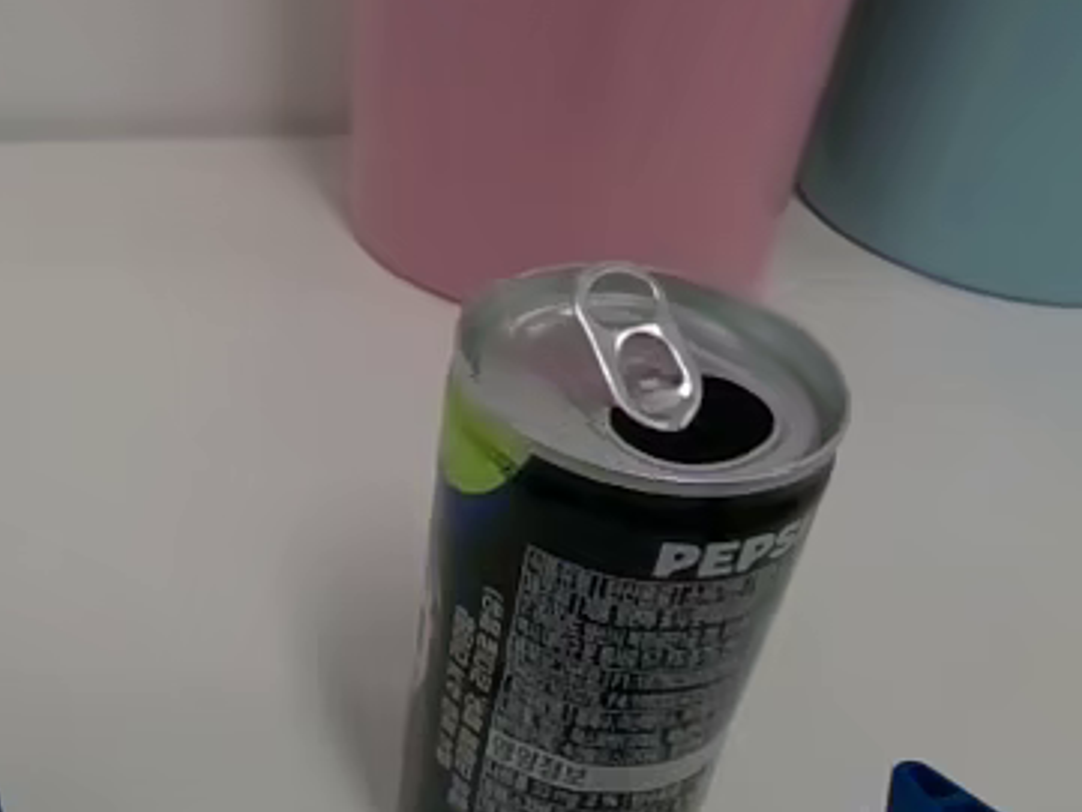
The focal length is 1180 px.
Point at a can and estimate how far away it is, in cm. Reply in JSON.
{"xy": [618, 507], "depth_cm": 13.9}
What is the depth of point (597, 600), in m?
0.148
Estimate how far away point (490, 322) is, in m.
0.162
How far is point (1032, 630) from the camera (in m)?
0.276
